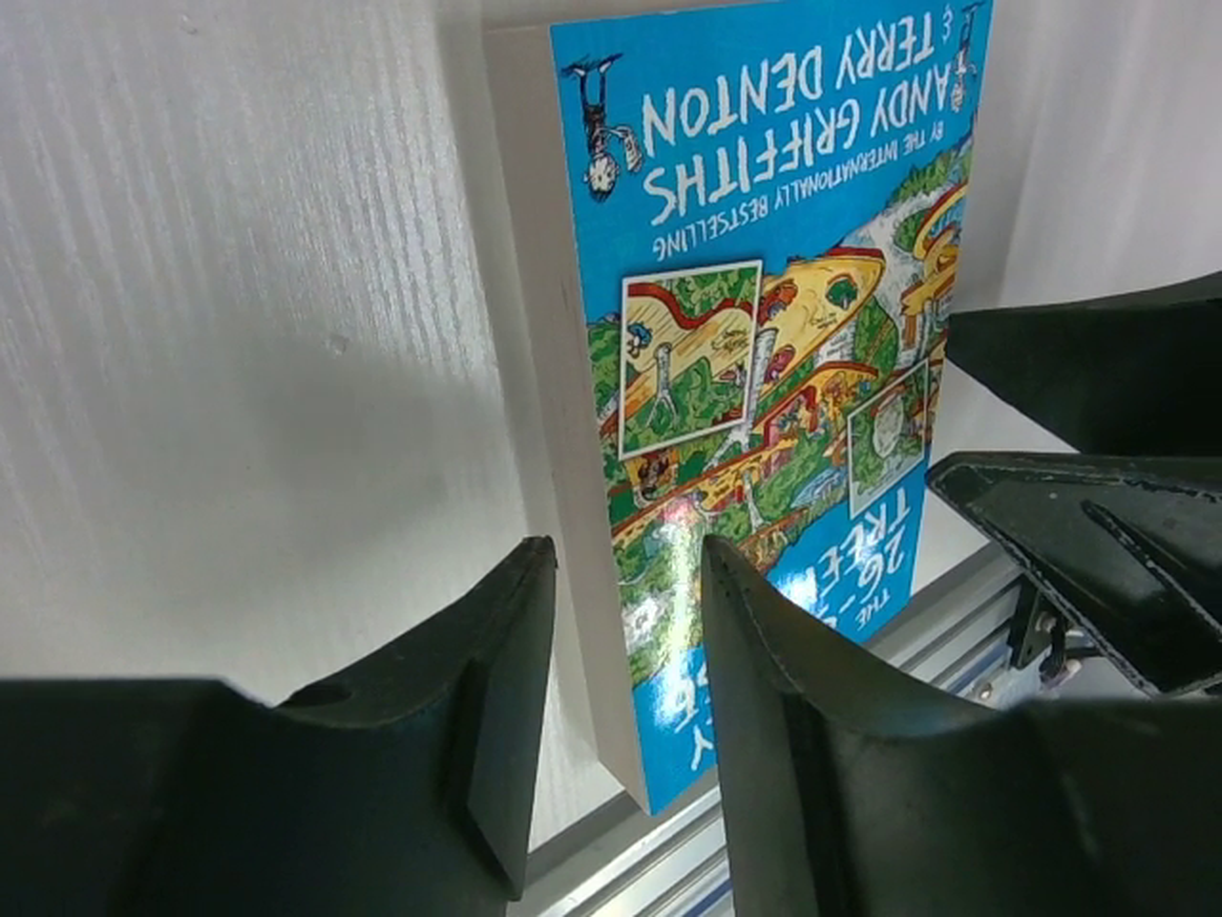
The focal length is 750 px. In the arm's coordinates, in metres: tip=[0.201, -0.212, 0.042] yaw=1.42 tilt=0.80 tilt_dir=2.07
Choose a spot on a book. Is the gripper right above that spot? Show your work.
Book: at (736, 180)
Where the gripper would land: (534, 496)
Error right in the picture ~ 0.034 m
Error up in the picture ~ 0.068 m
Picture right, in the arm's axes = (cos(yaw), sin(yaw)) = (cos(1.42), sin(1.42)) = (0.150, 0.989)
Picture up, in the arm's axes = (-sin(yaw), cos(yaw)) = (-0.989, 0.150)
Move = error right * picture right + error up * picture up = 0.034 * (0.150, 0.989) + 0.068 * (-0.989, 0.150) = (-0.062, 0.044) m
Goal = tip + move = (0.201, -0.212) + (-0.062, 0.044) = (0.139, -0.168) m
Distance to move = sqrt((-0.062)**2 + 0.044**2) = 0.076 m
Lined up (within 0.02 m)? 0.076 >= 0.02, so no
